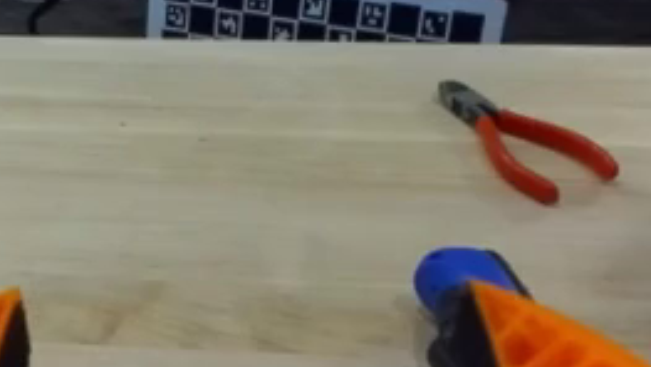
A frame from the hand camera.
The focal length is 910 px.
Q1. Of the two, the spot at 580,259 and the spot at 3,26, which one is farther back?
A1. The spot at 3,26.

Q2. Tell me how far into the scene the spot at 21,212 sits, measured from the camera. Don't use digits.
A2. Forty-eight centimetres.

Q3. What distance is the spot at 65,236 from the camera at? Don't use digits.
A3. Forty-six centimetres.

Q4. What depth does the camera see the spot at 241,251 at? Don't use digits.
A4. Forty-six centimetres.

